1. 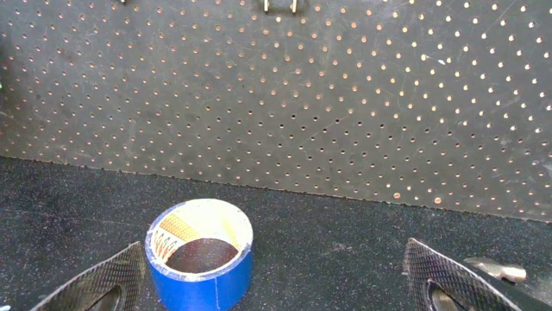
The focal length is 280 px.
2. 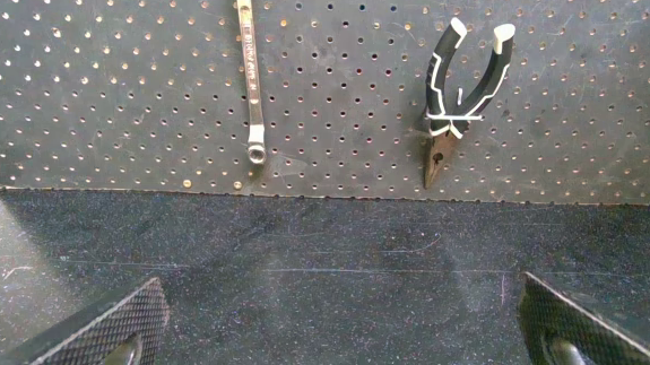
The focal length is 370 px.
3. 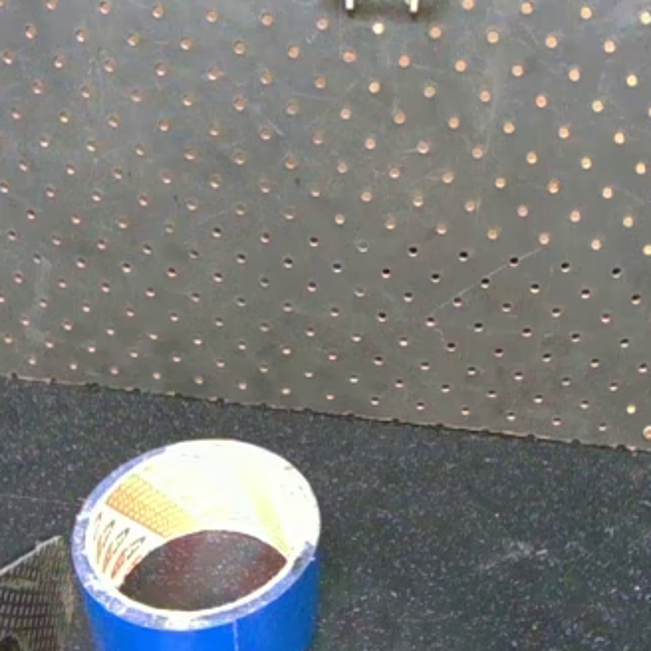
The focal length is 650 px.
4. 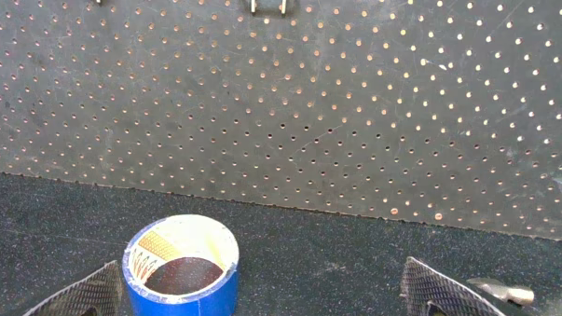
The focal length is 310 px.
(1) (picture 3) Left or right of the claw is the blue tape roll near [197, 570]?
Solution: Left.
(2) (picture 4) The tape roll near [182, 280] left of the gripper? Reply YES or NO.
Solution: YES.
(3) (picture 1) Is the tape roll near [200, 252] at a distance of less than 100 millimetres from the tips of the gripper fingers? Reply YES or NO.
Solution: NO.
